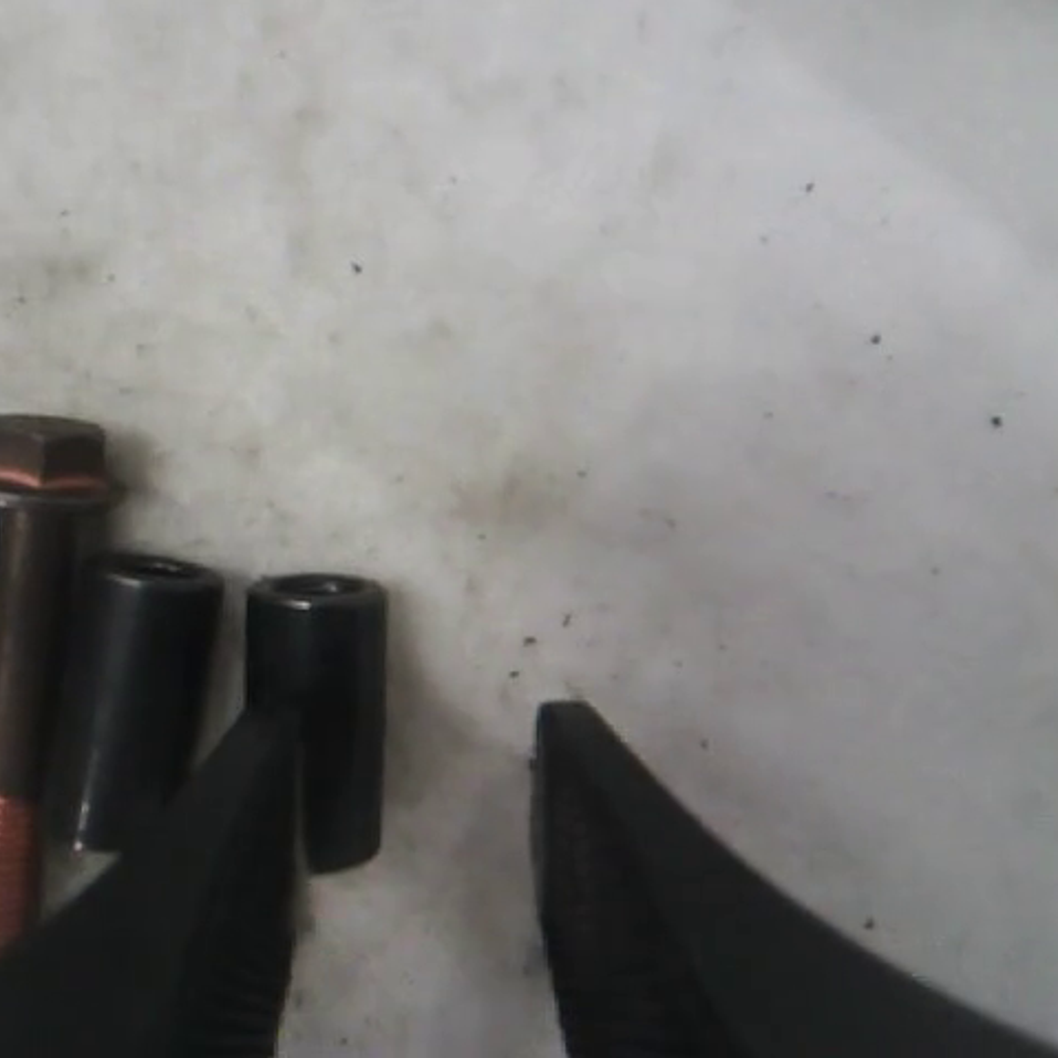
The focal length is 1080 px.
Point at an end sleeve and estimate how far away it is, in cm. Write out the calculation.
Pixel: (319, 716)
Edge pixels: (316, 573), (316, 873)
Apparent size = 873 - 573 = 300 px
Actual size ≈ 3.6 cm
Distance from the camera = focal length × actual size / apparent size = 1080 × 3.6 / 300 = 13.0 cm
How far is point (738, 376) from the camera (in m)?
0.140
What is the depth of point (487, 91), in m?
0.138
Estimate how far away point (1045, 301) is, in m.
0.138
